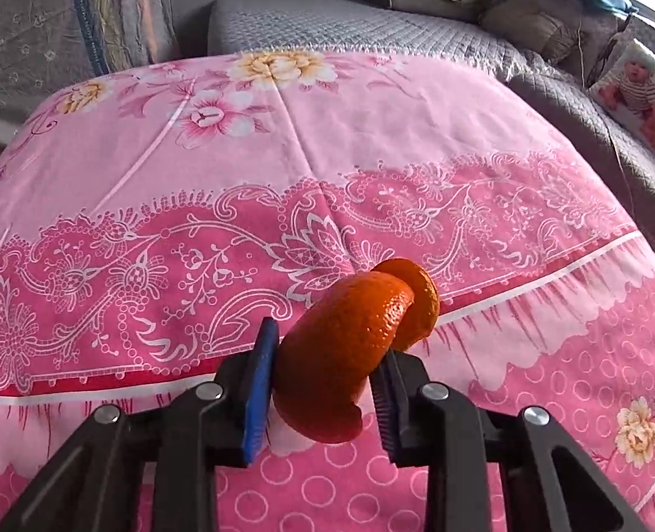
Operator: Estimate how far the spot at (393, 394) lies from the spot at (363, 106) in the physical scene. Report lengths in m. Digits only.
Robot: 0.309
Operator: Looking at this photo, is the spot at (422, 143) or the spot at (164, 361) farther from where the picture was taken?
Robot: spot at (422, 143)
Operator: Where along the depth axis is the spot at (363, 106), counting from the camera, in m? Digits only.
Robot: 0.323
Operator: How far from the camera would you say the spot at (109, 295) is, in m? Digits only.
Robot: 0.177
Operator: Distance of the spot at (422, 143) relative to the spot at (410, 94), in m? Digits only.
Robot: 0.101
